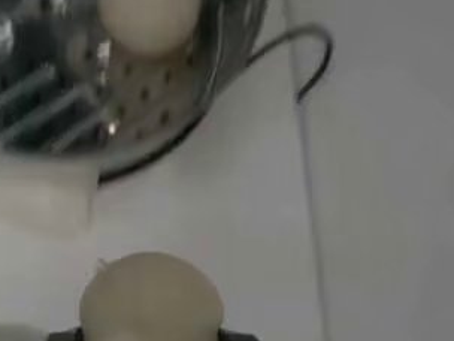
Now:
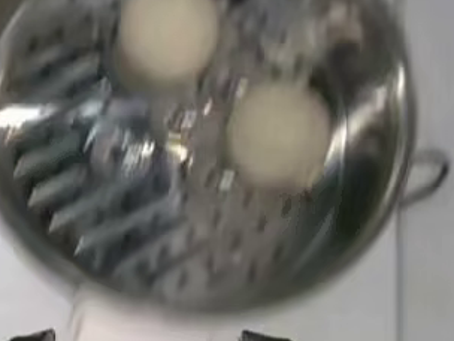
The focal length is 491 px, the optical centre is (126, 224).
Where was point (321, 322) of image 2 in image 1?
[231, 221]
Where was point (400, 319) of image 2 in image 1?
[307, 209]
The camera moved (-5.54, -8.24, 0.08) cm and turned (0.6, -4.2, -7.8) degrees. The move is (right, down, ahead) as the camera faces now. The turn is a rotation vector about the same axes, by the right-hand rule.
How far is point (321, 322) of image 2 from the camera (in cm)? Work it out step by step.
Same point in image 1: (231, 221)
Lens distortion: small
Corrected for the turn = (231, 221) rotated by (-0.6, 4.2, 7.8) degrees = (268, 243)
Disparity in y = 243 - 322 = -79 px
Pixels from centre = 243 - 224 = 19 px
Depth = (focal length * move down - pixels from centre * move ahead) / disparity = (491 * (-8.24) - 19 * 0.08) / (-79) = (-4045.84 - 1.52) / (-79) = -4047.36 / (-79) = 51.2 cm
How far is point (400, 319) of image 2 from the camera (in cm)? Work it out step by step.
Same point in image 1: (307, 209)
Lens distortion: small
Corrected for the turn = (307, 209) rotated by (-0.6, 4.2, 7.8) degrees = (349, 242)
Disparity in y = 242 - 319 = -77 px
Pixels from centre = 242 - 224 = 18 px
Depth = (focal length * move down - pixels from centre * move ahead) / disparity = (491 * (-8.24) - 18 * 0.08) / (-77) = (-4045.84 - 1.44) / (-77) = -4047.28 / (-77) = 52.6 cm
